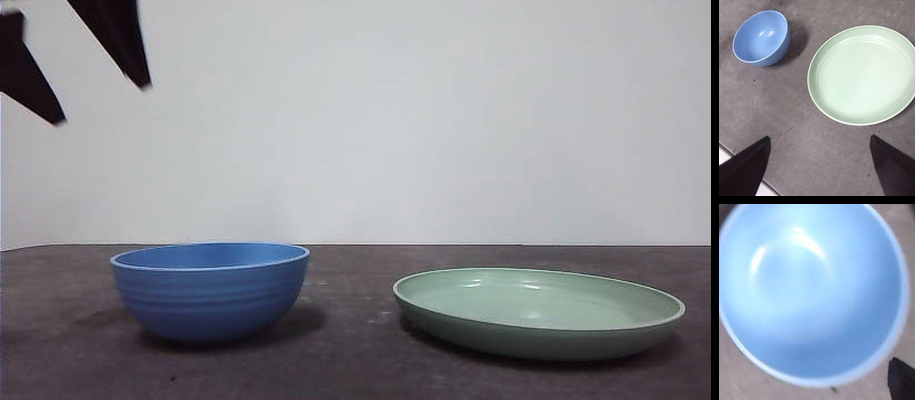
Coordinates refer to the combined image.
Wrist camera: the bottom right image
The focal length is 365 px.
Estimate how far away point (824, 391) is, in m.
0.292
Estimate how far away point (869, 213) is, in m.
0.266
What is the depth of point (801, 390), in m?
0.288
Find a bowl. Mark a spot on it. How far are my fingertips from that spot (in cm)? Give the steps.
Where the fingertips would meet: pixel (782, 370), depth ≈ 12.3 cm
Bowl: pixel (810, 283), depth ≈ 29.4 cm
Ahead = object depth − fingertip depth = 29.4 − 12.3 = 17.1 cm
Right of the fingertips ≈ 2.4 cm
Down from the fingertips ≈ -2.9 cm
Straight-line distance = √(ahead² + right² + down²) = √(17.1² + 2.4² + (-2.9)²) = 17.5 cm
